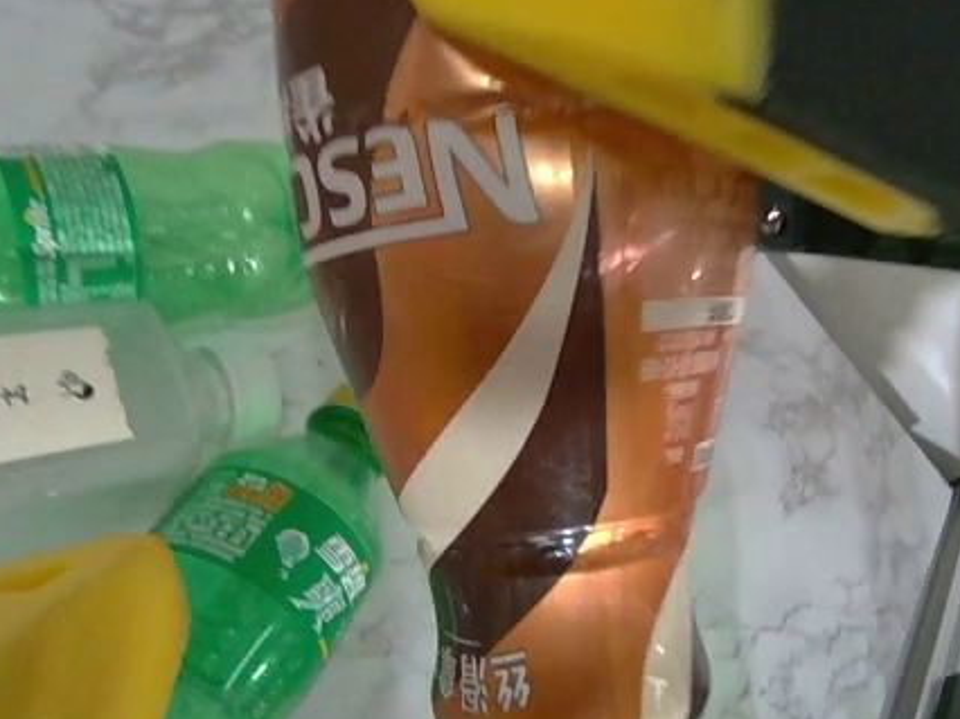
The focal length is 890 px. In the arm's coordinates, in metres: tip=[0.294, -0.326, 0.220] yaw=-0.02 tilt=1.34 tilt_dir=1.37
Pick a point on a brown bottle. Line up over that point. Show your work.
Brown bottle: at (530, 260)
Going straight down, the gripper lands at: (538, 619)
Error right in the picture ≈ -0.021 m
Error up in the picture ≈ 0.024 m
Picture right, in the arm's axes = (cos(yaw), sin(yaw)) = (cos(-0.02), sin(-0.02)) = (1.000, -0.020)
Picture up, in the arm's axes = (-sin(yaw), cos(yaw)) = (0.020, 1.000)
Move = error right * picture right + error up * picture up = -0.021 * (1.000, -0.020) + 0.024 * (0.020, 1.000) = (-0.021, 0.024) m
Target = tip + move = (0.294, -0.326) + (-0.021, 0.024) = (0.273, -0.302) m
Length of the move = sqrt((-0.021)^2 + 0.024^2) = 0.032 m
Lined up before the move (within 0.02 m)? 0.032 >= 0.02, so no
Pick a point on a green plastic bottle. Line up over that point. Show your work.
Green plastic bottle: at (276, 542)
Going straight down, the gripper lands at: (538, 619)
Error right in the picture ≈ 0.006 m (measured parallel to the ground, though from here the point appears left of the landing spot)
Error up in the picture ≈ 0.070 m
Picture right, in the arm's axes = (cos(yaw), sin(yaw)) = (cos(-0.02), sin(-0.02)) = (1.000, -0.020)
Picture up, in the arm's axes = (-sin(yaw), cos(yaw)) = (0.020, 1.000)
Move = error right * picture right + error up * picture up = 0.006 * (1.000, -0.020) + 0.070 * (0.020, 1.000) = (0.007, 0.070) m
Target = tip + move = (0.294, -0.326) + (0.007, 0.070) = (0.301, -0.256) m
Length of the move = sqrt(0.007^2 + 0.070^2) = 0.070 m
Lined up before the move (within 0.02 m)? 0.070 >= 0.02, so no
